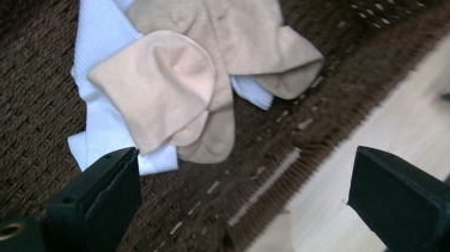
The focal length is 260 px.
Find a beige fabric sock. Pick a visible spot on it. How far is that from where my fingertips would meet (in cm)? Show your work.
Where the fingertips would meet: pixel (242, 160), depth ≈ 11.4 cm
Beige fabric sock: pixel (156, 79), depth ≈ 20.0 cm
Ahead = object depth - fingertip depth = 20.0 - 11.4 = 8.6 cm
Right of the fingertips ≈ -5.9 cm
Down from the fingertips ≈ -5.7 cm
Straight-line distance = sqrt(ahead^2 + right^2 + down^2) = sqrt(8.6^2 + (-5.9)^2 + (-5.7)^2) = 11.9 cm
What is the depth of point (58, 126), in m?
0.236
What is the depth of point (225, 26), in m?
0.228
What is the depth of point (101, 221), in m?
0.070
